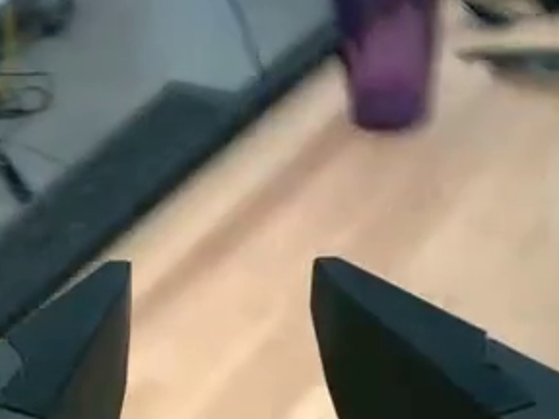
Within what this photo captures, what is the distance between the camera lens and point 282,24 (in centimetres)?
249.1

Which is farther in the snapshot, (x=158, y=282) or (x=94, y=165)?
(x=94, y=165)

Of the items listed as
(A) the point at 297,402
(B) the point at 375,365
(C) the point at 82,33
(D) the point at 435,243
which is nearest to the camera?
(B) the point at 375,365

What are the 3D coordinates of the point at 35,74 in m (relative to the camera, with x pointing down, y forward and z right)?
(-0.565, 2.490, -1.018)

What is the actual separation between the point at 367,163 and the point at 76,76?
2187 mm

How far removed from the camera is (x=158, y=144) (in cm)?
93.0

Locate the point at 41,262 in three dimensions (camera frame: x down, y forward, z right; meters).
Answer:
(0.069, 0.768, -0.303)

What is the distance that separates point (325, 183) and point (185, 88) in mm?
617

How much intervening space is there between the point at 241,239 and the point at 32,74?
92.86 inches

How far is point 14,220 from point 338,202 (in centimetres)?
56.1

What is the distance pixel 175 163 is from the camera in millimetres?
498

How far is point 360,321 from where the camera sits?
3.52 inches

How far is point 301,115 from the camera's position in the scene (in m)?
0.55

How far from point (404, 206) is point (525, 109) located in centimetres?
13.9

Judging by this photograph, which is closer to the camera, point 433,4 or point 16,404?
point 16,404

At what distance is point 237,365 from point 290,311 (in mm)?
49

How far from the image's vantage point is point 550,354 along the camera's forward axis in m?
0.36

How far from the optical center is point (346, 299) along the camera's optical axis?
9.3 centimetres

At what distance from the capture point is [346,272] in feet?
0.34

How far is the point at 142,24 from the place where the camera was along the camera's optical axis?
2695 millimetres

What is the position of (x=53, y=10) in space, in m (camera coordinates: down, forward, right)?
(-0.951, 2.835, -1.075)

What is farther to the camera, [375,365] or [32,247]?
[32,247]

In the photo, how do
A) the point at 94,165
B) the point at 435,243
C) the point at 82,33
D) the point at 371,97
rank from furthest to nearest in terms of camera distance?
the point at 82,33 > the point at 94,165 > the point at 371,97 > the point at 435,243
